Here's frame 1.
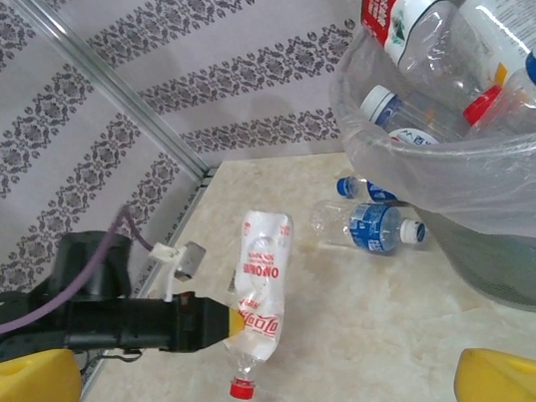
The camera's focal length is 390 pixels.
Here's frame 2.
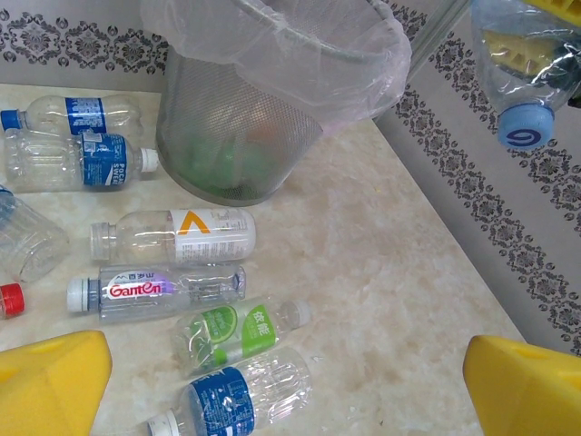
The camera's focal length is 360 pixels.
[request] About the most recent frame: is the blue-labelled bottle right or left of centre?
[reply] left
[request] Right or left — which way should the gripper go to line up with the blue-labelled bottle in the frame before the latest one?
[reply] right
